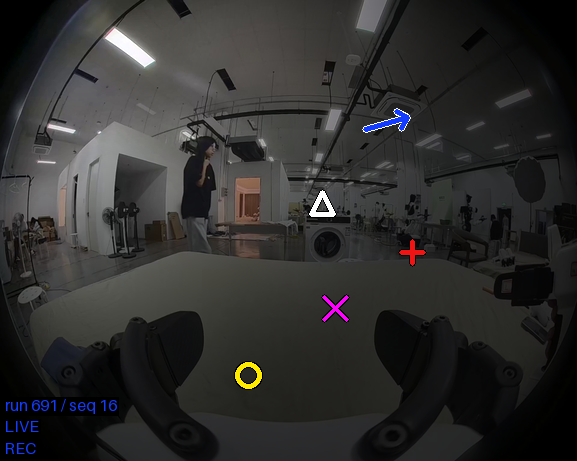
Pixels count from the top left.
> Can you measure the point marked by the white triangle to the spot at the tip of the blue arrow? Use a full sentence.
Between the point marked by the white triangle and the spot at the tip of the blue arrow, the distance is 5.75 m.
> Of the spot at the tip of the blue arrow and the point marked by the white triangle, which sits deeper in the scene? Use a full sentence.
Of the spot at the tip of the blue arrow and the point marked by the white triangle, the one with the larger depth is the point marked by the white triangle.
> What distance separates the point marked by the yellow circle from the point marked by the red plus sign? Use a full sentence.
A straight line from the point marked by the yellow circle to the point marked by the red plus sign would be 4.64 m long.
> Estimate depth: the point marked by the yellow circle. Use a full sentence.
The distance from the camera to the point marked by the yellow circle comes out to 0.24 m.
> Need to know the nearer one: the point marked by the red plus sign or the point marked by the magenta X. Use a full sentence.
Comparing the point marked by the red plus sign and the point marked by the magenta X, the smaller distance from the camera belongs to the point marked by the magenta X.
